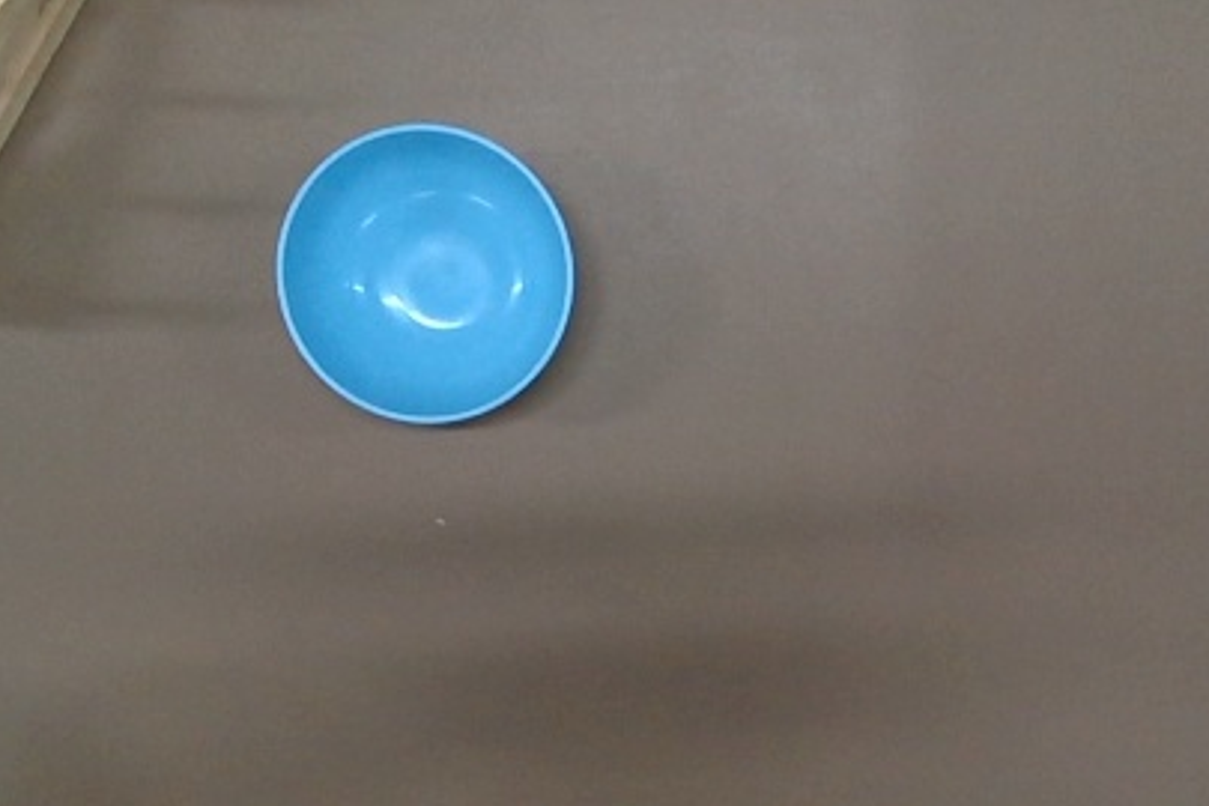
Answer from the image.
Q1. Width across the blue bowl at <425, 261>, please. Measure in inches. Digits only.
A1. 5.3

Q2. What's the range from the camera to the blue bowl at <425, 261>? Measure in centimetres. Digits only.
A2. 55.9

